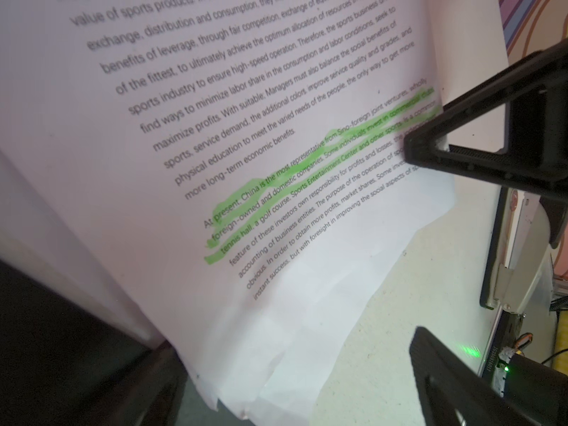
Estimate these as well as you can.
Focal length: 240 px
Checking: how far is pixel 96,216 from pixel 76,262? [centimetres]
1.5 centimetres
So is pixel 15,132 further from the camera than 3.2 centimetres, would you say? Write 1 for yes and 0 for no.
1
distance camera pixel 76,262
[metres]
0.080 metres
